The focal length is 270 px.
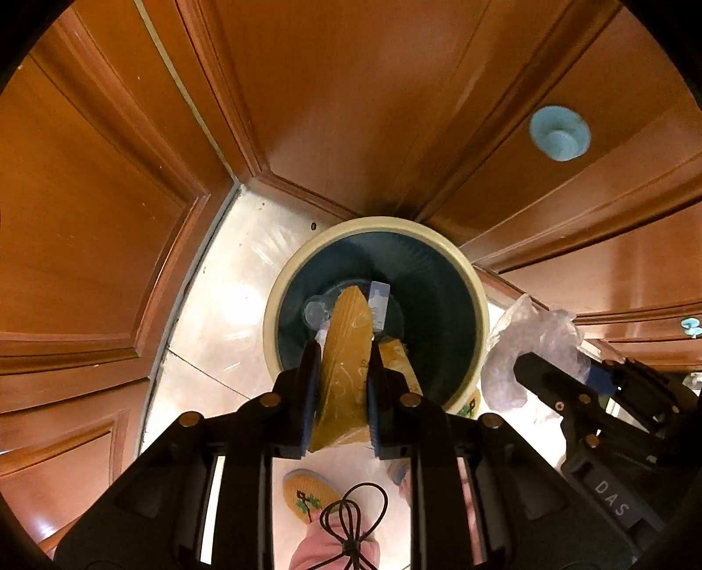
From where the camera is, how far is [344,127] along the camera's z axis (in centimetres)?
21.1

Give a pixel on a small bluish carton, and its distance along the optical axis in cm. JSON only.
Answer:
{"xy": [378, 303], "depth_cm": 45.6}

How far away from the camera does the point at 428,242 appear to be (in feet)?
0.956

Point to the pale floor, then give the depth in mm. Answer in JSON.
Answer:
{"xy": [228, 281], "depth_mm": 513}

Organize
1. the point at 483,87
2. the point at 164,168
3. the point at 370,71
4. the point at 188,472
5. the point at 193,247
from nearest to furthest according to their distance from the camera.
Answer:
the point at 188,472 < the point at 483,87 < the point at 370,71 < the point at 164,168 < the point at 193,247

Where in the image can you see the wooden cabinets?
[110,219]

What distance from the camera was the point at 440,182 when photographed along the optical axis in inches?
8.87

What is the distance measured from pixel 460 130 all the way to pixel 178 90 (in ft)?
0.967

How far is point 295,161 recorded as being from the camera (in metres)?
0.306

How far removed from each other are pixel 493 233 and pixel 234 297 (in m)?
0.470

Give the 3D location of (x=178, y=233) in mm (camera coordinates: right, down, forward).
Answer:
(-279, -69, 380)

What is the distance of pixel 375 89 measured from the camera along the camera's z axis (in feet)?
0.504

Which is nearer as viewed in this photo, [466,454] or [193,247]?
[466,454]

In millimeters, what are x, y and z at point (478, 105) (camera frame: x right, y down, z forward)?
(81, -104, 126)

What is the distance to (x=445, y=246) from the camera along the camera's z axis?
0.282 metres

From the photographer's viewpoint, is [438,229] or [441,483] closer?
[441,483]

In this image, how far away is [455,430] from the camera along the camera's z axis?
0.067m

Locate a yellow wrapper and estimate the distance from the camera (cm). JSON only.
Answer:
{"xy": [347, 360], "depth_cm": 10.1}

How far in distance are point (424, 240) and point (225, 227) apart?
41.6 centimetres

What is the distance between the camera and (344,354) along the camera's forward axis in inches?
4.05

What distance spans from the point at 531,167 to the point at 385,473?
2.061ft
